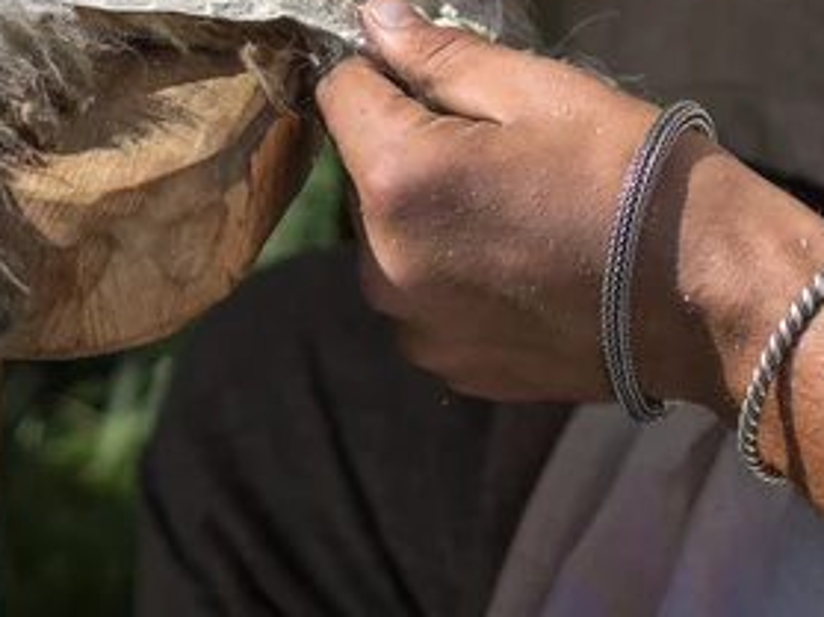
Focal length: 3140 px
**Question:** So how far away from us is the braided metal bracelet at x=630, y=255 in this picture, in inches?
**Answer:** 29.0 inches from the camera.

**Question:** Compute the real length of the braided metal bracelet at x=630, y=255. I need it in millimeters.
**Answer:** It comes to about 72 millimeters.

